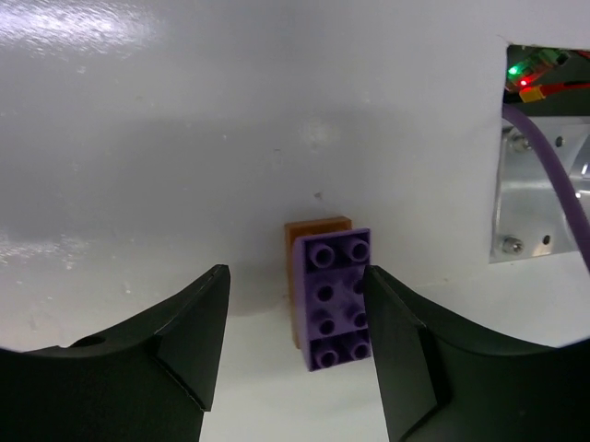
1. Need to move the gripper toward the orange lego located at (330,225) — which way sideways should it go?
Right.
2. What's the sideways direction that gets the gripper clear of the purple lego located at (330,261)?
Left.
